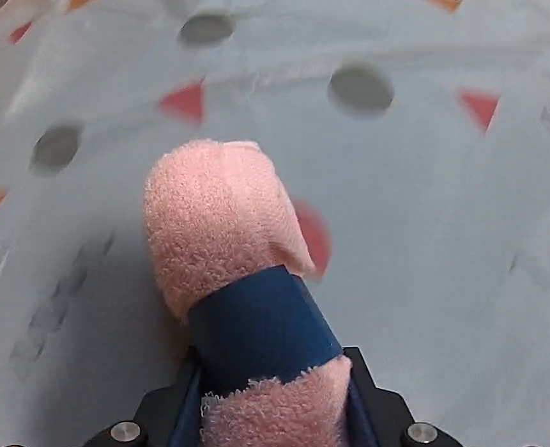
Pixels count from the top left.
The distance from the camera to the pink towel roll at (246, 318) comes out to 3.9 inches.
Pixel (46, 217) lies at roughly 6.2 inches from the camera.
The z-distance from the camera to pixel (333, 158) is 6.5 inches.
